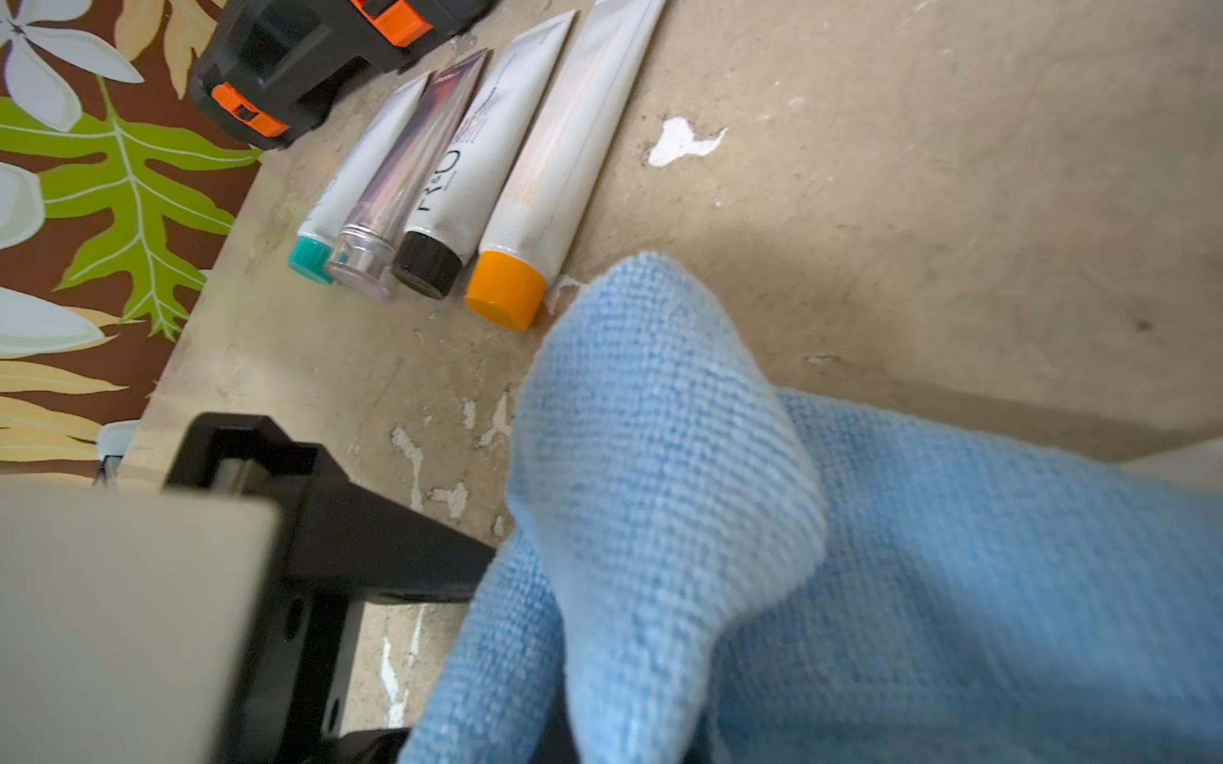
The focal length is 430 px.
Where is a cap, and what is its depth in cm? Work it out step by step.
Position in the image: (507, 288)
Edges: (472, 275), (539, 305)
Apparent size = sqrt((539 - 472)^2 + (305 - 275)^2) = 73 px
Physical size ≈ 2.7 cm
Depth = focal length * physical size / apparent size = 430 * 2.7 / 73 = 15.9 cm
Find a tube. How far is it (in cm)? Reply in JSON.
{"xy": [371, 234], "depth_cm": 23.1}
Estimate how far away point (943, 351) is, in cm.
10.6
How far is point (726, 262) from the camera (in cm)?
14.4
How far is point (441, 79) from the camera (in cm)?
28.3
